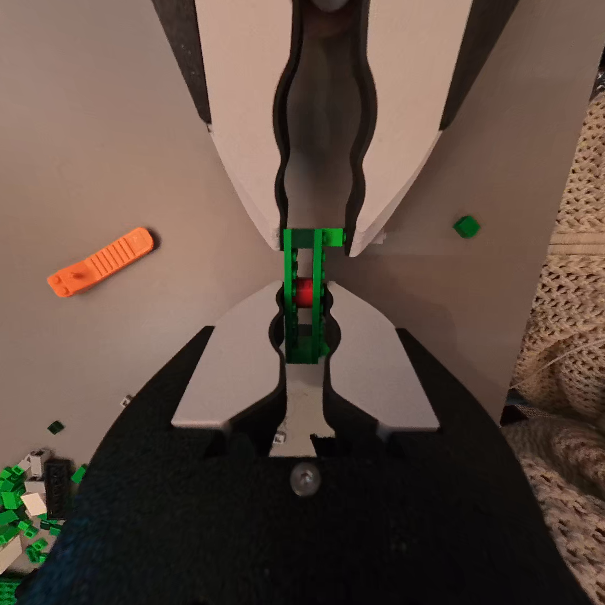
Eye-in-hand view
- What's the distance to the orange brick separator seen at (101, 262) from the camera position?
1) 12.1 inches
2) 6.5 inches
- 2
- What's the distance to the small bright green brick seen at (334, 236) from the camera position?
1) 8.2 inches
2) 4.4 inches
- 2
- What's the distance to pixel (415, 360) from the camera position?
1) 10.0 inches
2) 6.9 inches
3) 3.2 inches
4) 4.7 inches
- 3
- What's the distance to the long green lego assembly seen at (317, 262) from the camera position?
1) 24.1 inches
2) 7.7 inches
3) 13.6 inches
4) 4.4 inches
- 4
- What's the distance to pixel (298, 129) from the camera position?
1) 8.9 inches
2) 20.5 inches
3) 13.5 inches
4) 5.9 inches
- 4
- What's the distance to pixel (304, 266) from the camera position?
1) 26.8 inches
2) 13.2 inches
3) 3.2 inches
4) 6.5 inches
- 4
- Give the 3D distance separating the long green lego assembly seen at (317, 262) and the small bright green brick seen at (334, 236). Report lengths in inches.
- 0.6 inches
